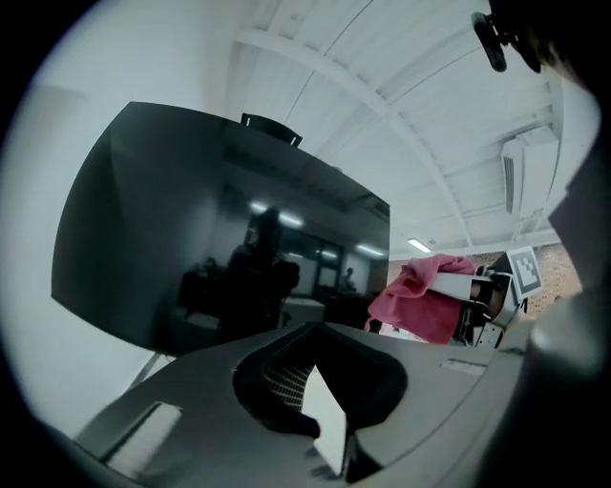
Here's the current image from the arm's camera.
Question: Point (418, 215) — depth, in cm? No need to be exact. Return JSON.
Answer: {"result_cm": 248}

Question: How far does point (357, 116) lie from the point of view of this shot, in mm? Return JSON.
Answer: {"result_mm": 1157}

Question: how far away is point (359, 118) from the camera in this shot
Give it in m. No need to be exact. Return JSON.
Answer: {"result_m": 1.17}

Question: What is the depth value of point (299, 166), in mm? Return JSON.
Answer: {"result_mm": 435}

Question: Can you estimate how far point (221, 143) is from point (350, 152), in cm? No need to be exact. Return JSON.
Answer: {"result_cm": 178}

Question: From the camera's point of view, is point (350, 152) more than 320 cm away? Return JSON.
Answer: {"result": false}

